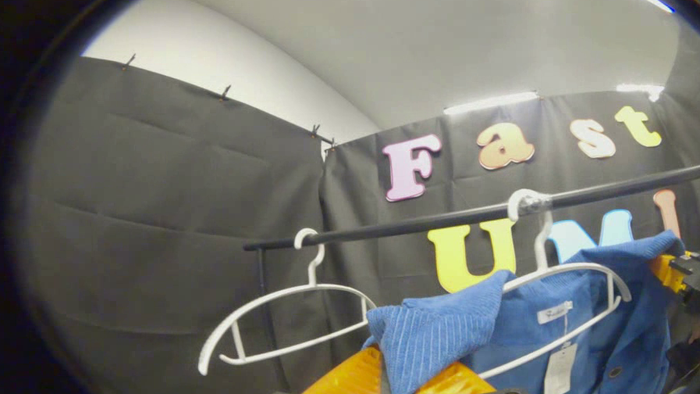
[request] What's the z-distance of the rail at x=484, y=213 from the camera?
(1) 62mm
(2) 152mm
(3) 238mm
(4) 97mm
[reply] (3) 238mm
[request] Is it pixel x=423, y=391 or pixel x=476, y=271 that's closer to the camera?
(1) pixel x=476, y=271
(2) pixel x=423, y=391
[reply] (2) pixel x=423, y=391
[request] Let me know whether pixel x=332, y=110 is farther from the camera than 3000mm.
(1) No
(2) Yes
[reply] (1) No
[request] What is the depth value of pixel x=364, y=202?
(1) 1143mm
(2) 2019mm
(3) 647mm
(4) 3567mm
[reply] (1) 1143mm
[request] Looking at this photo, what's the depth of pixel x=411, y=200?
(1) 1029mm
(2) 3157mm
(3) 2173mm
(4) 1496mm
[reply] (1) 1029mm
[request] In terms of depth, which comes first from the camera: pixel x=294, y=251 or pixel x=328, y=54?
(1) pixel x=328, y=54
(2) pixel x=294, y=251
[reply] (2) pixel x=294, y=251
